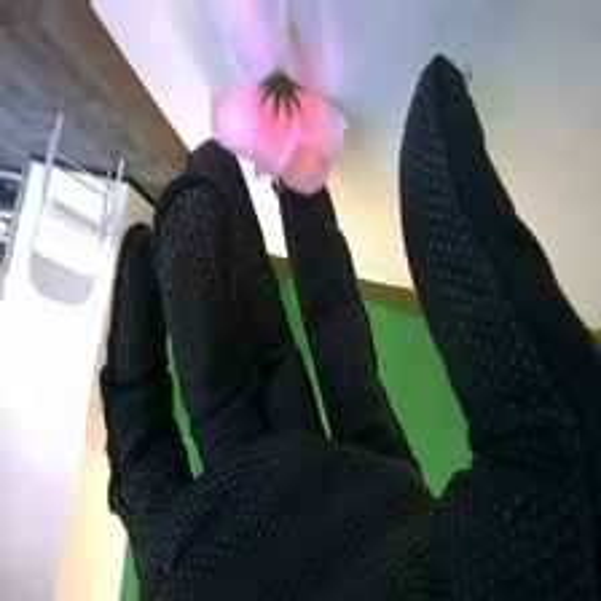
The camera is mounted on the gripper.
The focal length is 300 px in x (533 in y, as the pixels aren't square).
Query: What's the camera depth reading for the spot at (409, 336)? Roughly is fine.
Result: ~0.7 meters
Query: Please tell me the depth of the spot at (57, 435) as seen from the camera. Roughly is fine.
Result: ~2.2 meters
Query: Give an estimate of the distance between the spot at (57, 435) and the spot at (409, 336). Roughly is fine.
Result: ~2.6 meters
